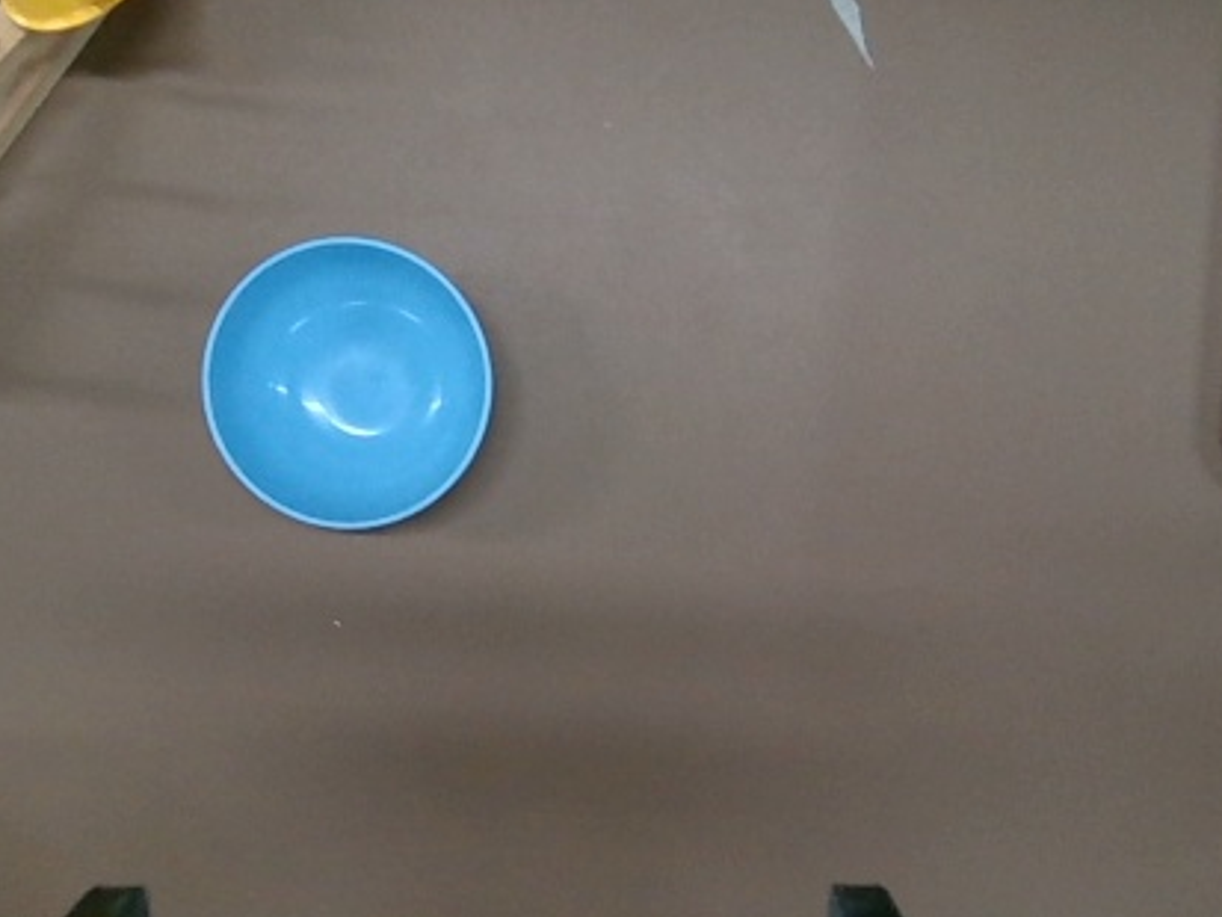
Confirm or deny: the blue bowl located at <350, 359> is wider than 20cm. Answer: No.
